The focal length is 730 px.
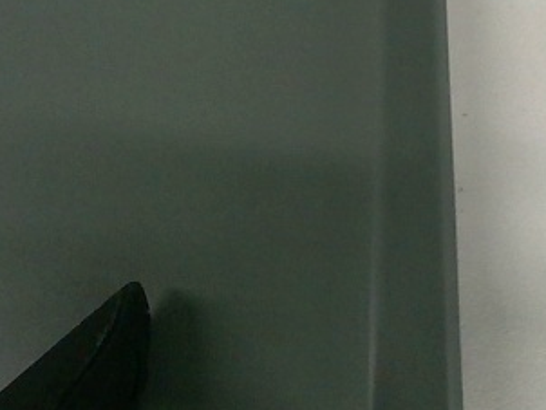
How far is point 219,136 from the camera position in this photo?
0.119 m

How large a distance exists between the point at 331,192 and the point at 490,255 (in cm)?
2.8

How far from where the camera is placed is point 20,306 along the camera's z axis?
111 millimetres

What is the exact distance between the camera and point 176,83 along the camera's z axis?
0.123m

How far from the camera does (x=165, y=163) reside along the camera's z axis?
0.387 ft

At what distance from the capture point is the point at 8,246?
4.50 inches

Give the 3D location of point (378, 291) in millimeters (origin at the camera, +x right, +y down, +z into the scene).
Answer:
(16, 13, 109)

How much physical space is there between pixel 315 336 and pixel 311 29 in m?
0.054

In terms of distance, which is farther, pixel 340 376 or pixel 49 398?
pixel 340 376

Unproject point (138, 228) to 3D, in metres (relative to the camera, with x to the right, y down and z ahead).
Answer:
(-0.020, 0.003, 0.114)

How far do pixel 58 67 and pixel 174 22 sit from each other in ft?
0.067

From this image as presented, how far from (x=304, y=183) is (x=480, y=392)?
0.041 m

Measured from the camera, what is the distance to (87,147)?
0.120 metres

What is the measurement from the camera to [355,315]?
0.353 feet

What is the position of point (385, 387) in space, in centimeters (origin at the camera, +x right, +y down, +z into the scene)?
(1.6, 2.5, 10.2)

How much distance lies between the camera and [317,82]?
122 millimetres

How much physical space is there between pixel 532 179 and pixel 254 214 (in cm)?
4.7

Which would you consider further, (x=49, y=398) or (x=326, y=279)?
(x=326, y=279)

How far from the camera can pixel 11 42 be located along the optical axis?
128 millimetres

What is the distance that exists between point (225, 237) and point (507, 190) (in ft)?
0.155
